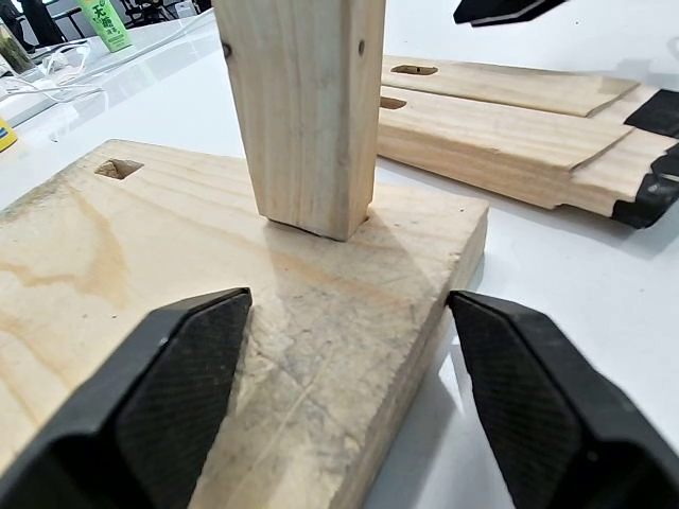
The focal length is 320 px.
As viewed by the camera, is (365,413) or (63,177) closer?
(365,413)

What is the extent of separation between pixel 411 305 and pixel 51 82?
731 mm

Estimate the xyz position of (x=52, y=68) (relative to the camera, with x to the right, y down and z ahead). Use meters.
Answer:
(-0.548, -0.389, 0.587)

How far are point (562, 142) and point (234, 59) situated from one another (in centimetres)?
12.1

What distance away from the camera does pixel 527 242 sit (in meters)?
0.129

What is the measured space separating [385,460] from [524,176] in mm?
117

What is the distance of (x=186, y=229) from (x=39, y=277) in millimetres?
63

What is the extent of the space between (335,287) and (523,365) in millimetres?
53

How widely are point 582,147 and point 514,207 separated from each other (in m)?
0.031

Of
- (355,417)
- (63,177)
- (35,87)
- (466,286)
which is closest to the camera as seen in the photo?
(355,417)

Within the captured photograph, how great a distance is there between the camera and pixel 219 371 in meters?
0.079

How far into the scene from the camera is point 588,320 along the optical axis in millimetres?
104

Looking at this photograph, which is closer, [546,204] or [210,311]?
[210,311]

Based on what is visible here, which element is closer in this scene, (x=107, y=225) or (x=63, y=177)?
(x=107, y=225)

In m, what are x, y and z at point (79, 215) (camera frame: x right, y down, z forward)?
(-0.129, -0.030, 0.155)

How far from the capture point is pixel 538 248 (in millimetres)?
126

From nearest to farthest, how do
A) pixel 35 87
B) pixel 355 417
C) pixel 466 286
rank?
pixel 355 417 < pixel 466 286 < pixel 35 87

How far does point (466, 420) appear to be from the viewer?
9.4 cm

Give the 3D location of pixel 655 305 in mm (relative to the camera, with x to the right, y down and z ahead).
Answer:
(97, 9, 101)

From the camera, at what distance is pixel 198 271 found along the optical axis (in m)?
0.115

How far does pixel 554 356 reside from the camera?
2.30 inches

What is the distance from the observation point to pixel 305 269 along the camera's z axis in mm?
105

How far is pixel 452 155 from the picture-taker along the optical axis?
0.490 ft
